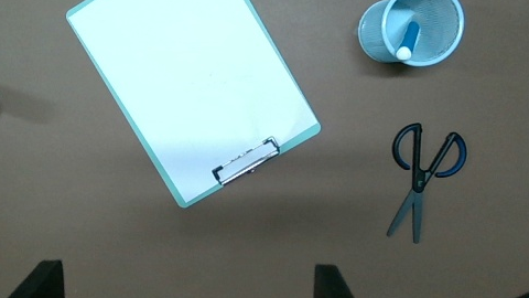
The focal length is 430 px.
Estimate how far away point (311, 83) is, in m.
0.567
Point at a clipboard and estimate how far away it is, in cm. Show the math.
Position in the image: (175, 39)
Edge pixels: (124, 112), (264, 27)
Apparent span = √((264 - 124)² + (112 - 27)²) = 164 px
Real span ≈ 22.0 cm
Depth = focal length × real span / apparent span = 430 × 22.0 / 164 = 57.7 cm
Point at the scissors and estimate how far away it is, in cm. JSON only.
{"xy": [412, 202], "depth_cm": 57.5}
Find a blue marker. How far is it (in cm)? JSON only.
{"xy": [406, 50], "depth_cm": 44.5}
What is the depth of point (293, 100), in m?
0.569
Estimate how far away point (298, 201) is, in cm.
58.3
